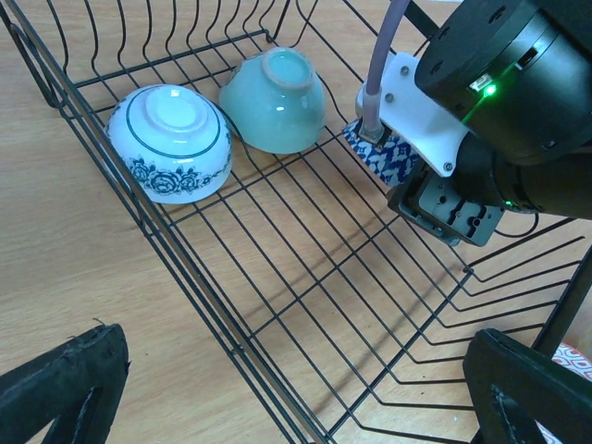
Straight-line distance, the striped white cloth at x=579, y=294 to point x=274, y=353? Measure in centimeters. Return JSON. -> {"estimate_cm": null}
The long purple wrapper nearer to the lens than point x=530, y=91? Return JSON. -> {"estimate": null}
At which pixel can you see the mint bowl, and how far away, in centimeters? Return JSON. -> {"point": [274, 102], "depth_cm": 34.9}
